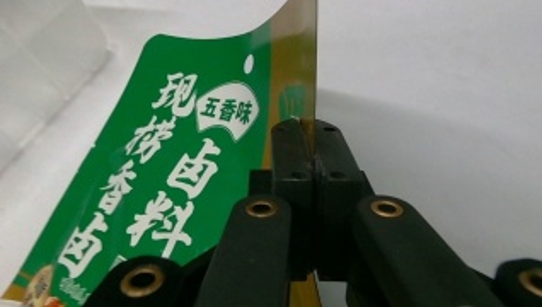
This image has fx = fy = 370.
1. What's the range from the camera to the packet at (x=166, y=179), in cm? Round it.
19
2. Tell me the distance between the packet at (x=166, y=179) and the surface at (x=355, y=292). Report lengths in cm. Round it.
14
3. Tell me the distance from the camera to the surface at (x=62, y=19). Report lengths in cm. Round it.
25
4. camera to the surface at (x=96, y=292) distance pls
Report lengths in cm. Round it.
6
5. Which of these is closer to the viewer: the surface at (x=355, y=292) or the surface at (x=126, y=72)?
surface at (x=355, y=292)
